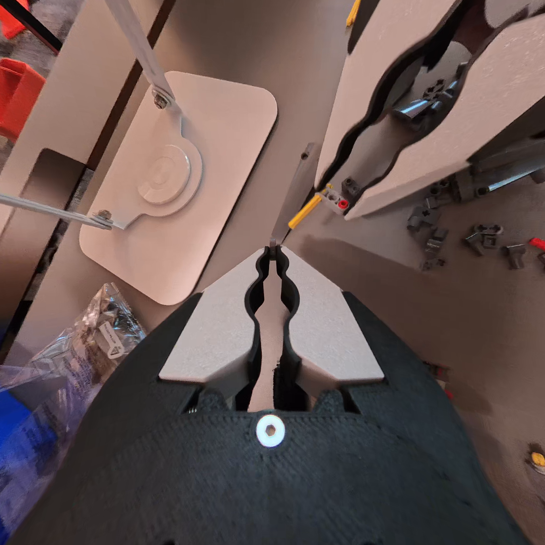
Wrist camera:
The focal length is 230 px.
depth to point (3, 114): 144.3 cm
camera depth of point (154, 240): 22.9 cm
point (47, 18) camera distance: 181.7 cm
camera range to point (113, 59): 29.2 cm
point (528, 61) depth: 7.3 cm
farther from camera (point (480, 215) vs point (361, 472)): Point (480, 215)
